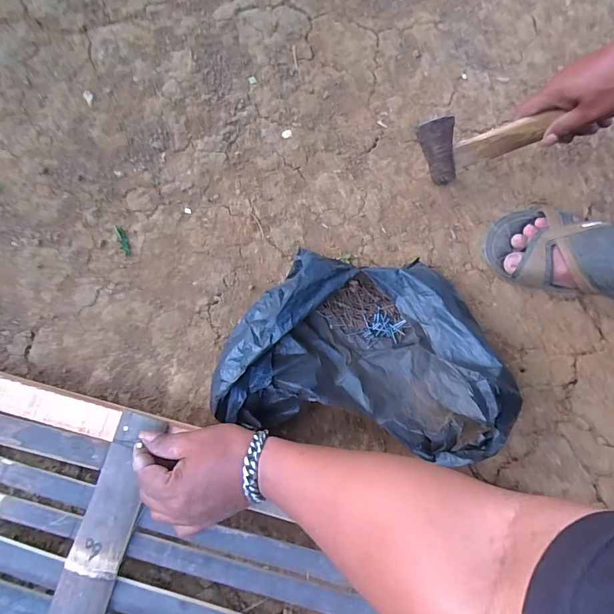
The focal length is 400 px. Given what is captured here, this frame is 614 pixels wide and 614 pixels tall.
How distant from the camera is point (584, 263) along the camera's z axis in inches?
18.75

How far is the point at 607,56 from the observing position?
1.328 feet

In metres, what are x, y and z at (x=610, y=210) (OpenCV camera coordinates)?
(0.428, -0.136, 0.562)

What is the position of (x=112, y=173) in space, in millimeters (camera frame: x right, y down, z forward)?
(-274, -189, 562)

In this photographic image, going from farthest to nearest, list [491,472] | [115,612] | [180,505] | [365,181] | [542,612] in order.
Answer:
1. [365,181]
2. [491,472]
3. [115,612]
4. [180,505]
5. [542,612]

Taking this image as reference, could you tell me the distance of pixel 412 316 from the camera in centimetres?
45.4

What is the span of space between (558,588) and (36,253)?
0.61 metres

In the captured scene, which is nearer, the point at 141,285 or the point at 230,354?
the point at 230,354

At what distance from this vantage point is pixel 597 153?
0.58m

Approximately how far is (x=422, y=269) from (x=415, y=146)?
0.21 m

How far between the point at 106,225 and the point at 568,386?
63.3 cm

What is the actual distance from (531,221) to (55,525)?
0.65 metres

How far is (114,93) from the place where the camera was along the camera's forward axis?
1.925 ft

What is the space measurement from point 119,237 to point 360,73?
0.43 meters

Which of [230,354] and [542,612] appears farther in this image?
[230,354]

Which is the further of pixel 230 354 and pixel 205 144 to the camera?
pixel 205 144

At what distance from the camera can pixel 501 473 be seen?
0.47m

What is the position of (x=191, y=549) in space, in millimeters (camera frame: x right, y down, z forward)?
(-113, 237, 390)

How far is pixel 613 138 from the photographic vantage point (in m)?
0.59

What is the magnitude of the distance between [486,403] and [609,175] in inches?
16.89

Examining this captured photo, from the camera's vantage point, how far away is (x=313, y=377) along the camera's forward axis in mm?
458

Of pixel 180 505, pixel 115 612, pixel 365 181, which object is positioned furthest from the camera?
pixel 365 181

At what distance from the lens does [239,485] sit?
34.4 centimetres
